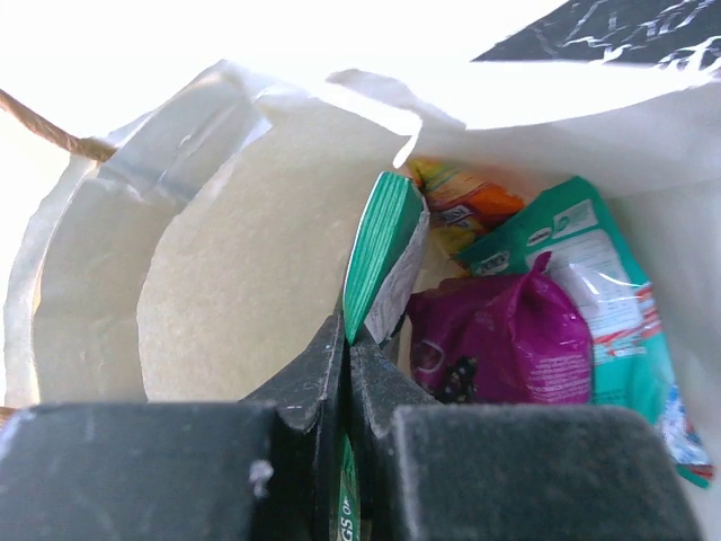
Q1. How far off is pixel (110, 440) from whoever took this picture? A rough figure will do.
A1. About 0.03 metres

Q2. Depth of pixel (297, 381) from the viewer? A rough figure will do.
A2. About 0.09 metres

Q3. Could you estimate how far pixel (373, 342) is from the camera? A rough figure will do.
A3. About 0.12 metres

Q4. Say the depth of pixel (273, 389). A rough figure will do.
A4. About 0.09 metres

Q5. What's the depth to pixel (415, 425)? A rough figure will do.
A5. About 0.03 metres

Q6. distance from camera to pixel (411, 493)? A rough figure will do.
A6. About 0.03 metres

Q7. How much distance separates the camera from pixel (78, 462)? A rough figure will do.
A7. About 0.03 metres

